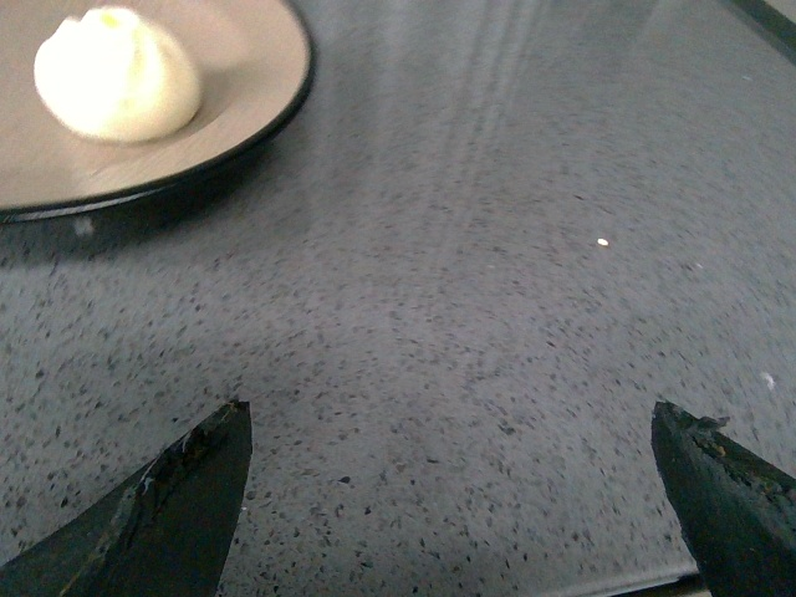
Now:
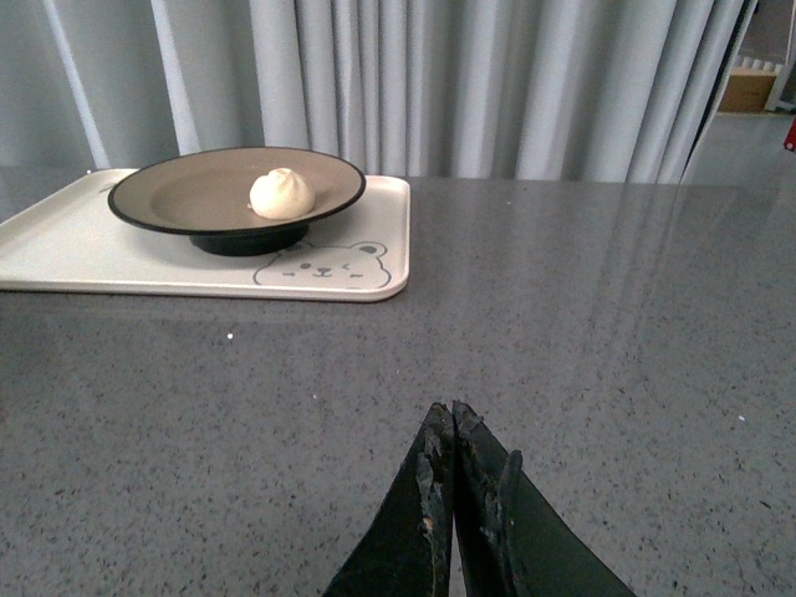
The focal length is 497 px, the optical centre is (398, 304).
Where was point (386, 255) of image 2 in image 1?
out of view
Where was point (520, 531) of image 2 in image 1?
on the gripper
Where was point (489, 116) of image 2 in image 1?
out of view
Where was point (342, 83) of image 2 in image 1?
out of view
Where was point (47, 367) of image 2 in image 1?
out of view
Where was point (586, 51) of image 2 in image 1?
out of view
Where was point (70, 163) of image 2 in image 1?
out of view
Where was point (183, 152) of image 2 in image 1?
out of view
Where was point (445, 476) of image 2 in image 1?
on the gripper
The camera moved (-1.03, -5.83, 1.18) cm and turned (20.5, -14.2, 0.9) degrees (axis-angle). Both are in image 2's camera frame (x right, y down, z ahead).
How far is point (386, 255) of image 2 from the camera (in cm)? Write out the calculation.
In image 1: out of view, so can't triangulate
Estimated depth ≈ 45.1 cm
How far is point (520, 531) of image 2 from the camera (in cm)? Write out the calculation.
In image 1: it moves with the camera, so can't triangulate
Estimated depth ≈ 6.5 cm
